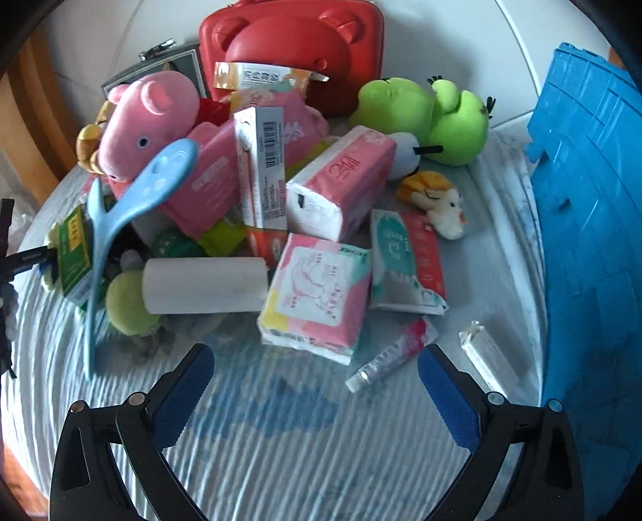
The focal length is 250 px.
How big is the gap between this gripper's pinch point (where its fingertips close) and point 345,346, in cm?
4.1

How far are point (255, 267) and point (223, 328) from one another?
6.6 centimetres

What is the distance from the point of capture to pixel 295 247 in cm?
19.2

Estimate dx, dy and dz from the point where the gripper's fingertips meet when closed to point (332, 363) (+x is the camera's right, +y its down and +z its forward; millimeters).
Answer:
(12, 37, 63)

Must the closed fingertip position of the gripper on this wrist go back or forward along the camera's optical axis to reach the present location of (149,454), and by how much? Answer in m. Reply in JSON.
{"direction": "back", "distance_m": 0.090}

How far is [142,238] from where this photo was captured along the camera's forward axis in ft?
0.66

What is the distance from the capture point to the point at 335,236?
19.6 cm

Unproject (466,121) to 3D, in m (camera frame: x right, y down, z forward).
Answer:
(0.198, -0.201, 0.237)

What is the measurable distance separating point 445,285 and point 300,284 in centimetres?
14.7

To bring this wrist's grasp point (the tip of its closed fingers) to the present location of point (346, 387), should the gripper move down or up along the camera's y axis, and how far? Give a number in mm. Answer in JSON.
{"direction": "down", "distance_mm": 55}

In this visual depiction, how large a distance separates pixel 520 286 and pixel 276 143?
0.29 metres

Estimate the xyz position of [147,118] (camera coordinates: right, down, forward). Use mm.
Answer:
(-143, -131, 141)

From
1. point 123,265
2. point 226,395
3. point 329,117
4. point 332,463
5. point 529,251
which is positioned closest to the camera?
point 332,463

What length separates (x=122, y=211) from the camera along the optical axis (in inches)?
6.32

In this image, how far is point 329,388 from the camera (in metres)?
0.18

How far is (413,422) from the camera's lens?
16.5 cm

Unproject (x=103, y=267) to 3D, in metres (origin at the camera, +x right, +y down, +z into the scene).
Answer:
(-0.207, -0.006, 0.174)

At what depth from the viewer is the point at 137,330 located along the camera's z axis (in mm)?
175

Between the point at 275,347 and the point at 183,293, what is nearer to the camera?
the point at 183,293

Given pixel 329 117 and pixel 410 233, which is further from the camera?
pixel 329 117

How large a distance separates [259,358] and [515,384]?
23.8 cm

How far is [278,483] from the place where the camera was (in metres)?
0.14

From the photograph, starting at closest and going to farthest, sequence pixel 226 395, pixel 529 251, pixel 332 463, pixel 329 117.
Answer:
pixel 332 463
pixel 226 395
pixel 529 251
pixel 329 117

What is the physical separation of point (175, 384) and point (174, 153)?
0.524 feet

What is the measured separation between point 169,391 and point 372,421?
0.516 ft

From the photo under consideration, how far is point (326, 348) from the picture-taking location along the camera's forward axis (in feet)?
0.57

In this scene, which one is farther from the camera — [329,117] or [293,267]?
[329,117]
